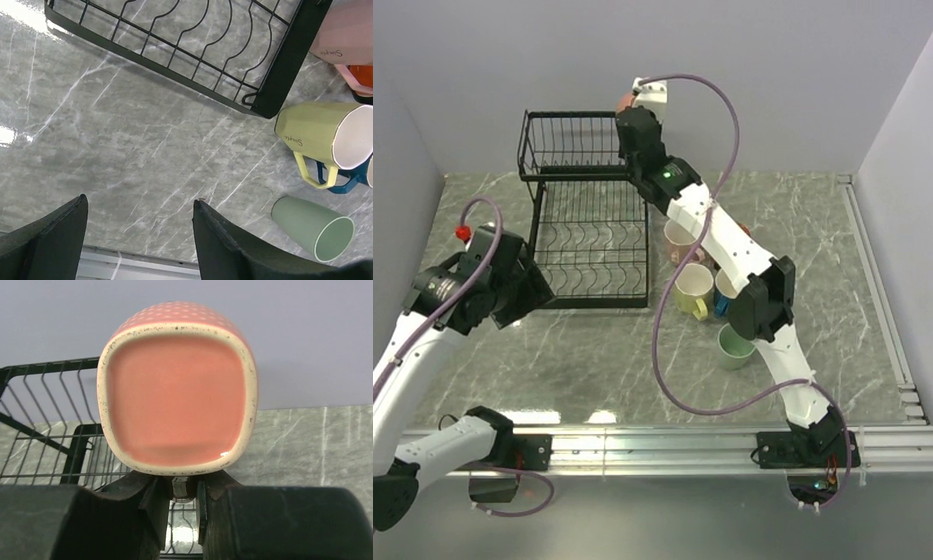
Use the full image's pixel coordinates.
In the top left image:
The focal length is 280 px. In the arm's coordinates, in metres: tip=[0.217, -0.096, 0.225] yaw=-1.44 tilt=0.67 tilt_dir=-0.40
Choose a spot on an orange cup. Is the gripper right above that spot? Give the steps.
Orange cup: at (364, 74)
Going straight down, the gripper lands at: (82, 134)
Error right in the image: about 0.375 m
Error up in the image: about 0.075 m
Image right, in the arm's axes = (cos(yaw), sin(yaw)) = (cos(-1.44), sin(-1.44)) = (0.130, -0.991)
Image up, in the arm's axes = (-sin(yaw), cos(yaw)) = (0.991, 0.130)
Move = error right * image right + error up * image up = 0.375 * (0.130, -0.991) + 0.075 * (0.991, 0.130) = (0.123, -0.362) m
New position = tip + move = (0.217, -0.096) + (0.123, -0.362) = (0.340, -0.458) m
Distance to move = sqrt(0.123^2 + (-0.362)^2) = 0.382 m
Lined up (within 0.02 m)? 0.382 >= 0.02, so no
